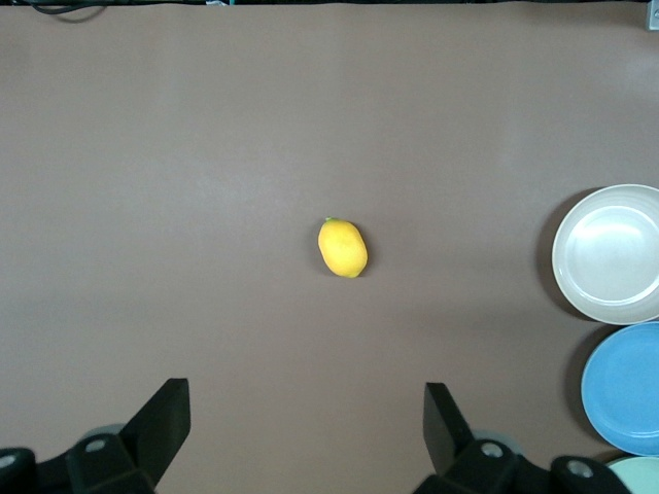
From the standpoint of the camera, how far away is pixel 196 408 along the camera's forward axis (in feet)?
2.098

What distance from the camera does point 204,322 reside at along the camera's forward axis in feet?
2.066

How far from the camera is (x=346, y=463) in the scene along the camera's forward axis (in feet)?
2.057

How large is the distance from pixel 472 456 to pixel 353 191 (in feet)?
1.696

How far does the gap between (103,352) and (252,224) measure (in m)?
0.326

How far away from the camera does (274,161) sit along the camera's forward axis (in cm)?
60.6

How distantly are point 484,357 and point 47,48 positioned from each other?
828mm

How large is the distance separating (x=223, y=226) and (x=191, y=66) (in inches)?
9.84

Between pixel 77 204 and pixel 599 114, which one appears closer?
pixel 599 114

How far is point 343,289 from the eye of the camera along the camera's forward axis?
611mm

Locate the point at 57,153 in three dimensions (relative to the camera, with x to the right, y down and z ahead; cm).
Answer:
(-43.9, -15.6, 63.0)

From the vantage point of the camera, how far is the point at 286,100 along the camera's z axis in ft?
1.964

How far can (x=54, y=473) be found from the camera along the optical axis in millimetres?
105

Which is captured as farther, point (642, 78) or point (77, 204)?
point (77, 204)

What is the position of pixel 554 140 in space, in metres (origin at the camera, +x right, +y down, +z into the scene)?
(0.321, -0.161, 0.574)

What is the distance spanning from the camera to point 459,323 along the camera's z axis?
23.67 inches
